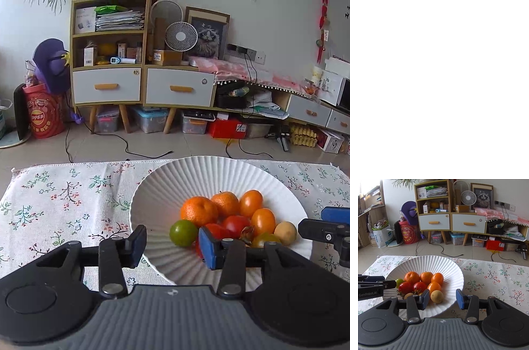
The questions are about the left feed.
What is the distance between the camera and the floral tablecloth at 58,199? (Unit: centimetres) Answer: 24.8 cm.
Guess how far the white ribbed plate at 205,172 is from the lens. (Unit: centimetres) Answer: 27.8 cm.
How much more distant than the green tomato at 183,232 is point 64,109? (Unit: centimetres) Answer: 90.2 cm.
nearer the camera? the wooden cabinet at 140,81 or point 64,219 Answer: Point 64,219.
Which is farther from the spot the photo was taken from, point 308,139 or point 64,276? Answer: Point 308,139.
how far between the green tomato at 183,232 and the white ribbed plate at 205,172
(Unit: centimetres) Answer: 11.8 cm.
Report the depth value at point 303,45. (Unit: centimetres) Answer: 107.5 cm.
